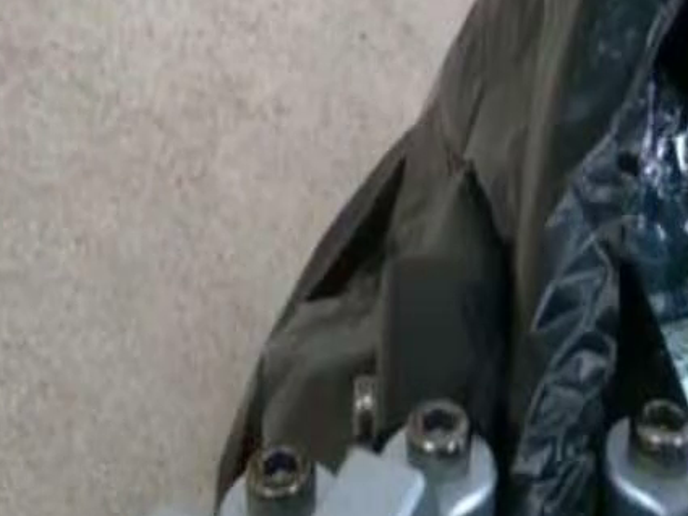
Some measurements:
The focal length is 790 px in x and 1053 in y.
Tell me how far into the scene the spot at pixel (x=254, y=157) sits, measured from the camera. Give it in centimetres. 51.1 cm
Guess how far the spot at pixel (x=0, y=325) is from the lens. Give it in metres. 0.403 m
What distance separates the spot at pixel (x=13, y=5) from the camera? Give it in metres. 0.453 m
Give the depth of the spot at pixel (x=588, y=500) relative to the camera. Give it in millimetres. 94 mm
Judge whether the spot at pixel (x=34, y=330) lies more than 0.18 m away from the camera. Yes
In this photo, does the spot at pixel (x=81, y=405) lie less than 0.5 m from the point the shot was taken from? Yes
